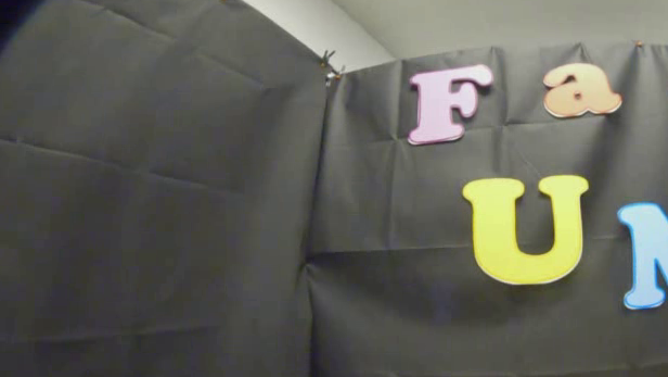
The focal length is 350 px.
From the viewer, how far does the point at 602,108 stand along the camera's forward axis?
779 mm

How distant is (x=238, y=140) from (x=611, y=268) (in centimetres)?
109.0

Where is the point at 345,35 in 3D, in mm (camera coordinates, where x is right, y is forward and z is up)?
(-17, 2883, 1565)

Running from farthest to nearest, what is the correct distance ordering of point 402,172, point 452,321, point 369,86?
point 369,86 > point 402,172 > point 452,321

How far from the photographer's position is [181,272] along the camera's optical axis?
775 mm

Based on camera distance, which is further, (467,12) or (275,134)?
(467,12)

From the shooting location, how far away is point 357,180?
1.129m

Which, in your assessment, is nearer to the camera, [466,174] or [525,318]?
[525,318]

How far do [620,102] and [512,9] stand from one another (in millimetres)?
2104

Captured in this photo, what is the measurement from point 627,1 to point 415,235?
102.64 inches

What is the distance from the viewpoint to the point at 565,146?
80.7cm

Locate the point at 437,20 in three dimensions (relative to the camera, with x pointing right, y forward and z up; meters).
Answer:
(0.768, 2.734, 1.776)

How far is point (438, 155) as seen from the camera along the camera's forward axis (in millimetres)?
1007

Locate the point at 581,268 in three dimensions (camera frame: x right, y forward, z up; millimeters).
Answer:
(593, 656, -212)

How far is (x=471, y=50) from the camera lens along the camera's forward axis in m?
1.125

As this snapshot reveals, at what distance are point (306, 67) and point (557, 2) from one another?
216.1 cm

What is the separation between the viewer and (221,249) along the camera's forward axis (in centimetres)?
88.4

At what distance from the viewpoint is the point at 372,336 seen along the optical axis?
2.861ft

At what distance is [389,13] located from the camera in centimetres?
284.4

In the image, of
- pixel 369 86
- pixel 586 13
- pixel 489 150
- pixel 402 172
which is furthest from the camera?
pixel 586 13

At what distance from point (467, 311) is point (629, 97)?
91.1 centimetres

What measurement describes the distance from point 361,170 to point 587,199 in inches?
27.68

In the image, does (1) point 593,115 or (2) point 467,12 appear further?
(2) point 467,12
